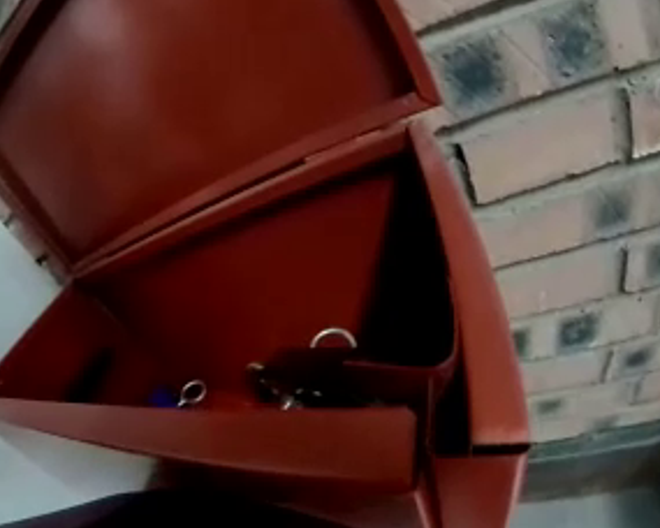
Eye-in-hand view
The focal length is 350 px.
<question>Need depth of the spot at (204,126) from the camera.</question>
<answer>I'd estimate 218 millimetres.</answer>
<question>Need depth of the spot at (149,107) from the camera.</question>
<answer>I'd estimate 212 millimetres.</answer>
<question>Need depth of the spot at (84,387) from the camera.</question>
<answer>I'd estimate 266 millimetres.</answer>
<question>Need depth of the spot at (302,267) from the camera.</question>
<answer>I'd estimate 262 millimetres.</answer>
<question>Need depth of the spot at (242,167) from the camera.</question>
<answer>I'd estimate 231 millimetres.</answer>
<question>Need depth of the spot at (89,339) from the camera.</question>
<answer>I'd estimate 288 millimetres.</answer>
